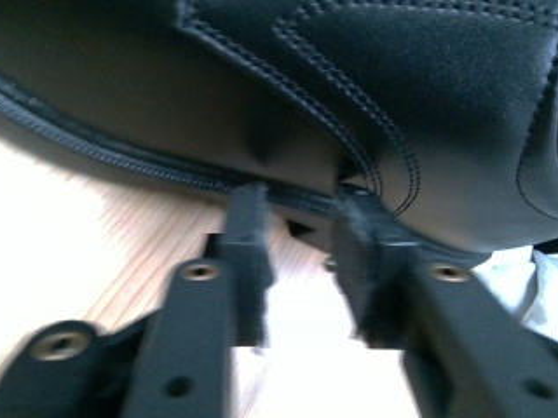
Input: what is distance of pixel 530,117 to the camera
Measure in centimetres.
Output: Roughly 9.9 centimetres from the viewpoint.
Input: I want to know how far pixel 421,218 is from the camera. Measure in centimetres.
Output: Roughly 11.9 centimetres from the viewpoint.
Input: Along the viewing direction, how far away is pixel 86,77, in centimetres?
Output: Pixel 86,77 sits about 8.7 centimetres away.
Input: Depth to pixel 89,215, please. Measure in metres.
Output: It's 0.108 metres away.
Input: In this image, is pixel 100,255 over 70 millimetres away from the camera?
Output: Yes
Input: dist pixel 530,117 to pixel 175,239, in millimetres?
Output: About 106 millimetres, straight-line.
